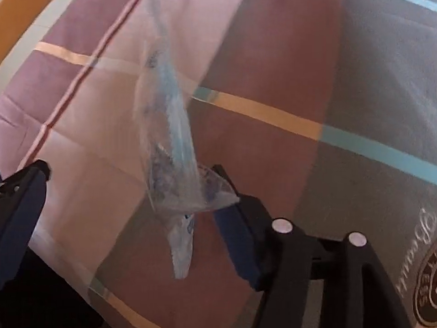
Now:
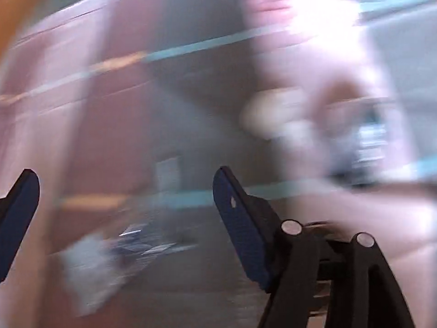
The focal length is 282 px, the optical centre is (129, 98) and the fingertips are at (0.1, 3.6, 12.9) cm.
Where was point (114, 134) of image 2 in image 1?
[295, 37]
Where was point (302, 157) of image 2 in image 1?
out of view
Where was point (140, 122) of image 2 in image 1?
[331, 37]
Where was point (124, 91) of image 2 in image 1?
out of view
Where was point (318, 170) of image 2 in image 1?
out of view
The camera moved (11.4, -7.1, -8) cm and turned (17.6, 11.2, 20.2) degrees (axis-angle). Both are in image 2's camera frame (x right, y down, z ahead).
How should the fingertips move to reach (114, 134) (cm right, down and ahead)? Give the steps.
Same point in image 1: (295, 37)
Lens distortion: too large to triangulate
Estimated depth: about 35.4 cm
Right of the camera = (x - centre x) * depth / focal length = (114 - 129) * 35.4 / 282 = -1.9 cm
Down from the camera = (y - centre y) * depth / focal length = (134 - 98) * 35.4 / 282 = 4.5 cm
Offset = (right, down, depth) - fingertips = (-1.9, 4.5, 35.4) - (0.1, 3.6, 12.9) = (-2.0, 0.9, 22.5) cm
Between the fingers? no
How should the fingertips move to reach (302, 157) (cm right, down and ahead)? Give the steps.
Same point in image 1: out of view, so can't triangulate
Estimated depth: about 21.6 cm
Right of the camera: about 15.8 cm
Down from the camera: about 5.3 cm
Offset = (right, down, depth) - fingertips = (15.8, 5.3, 21.6) - (0.1, 3.6, 12.9) = (15.7, 1.7, 8.7) cm
Between the fingers? no
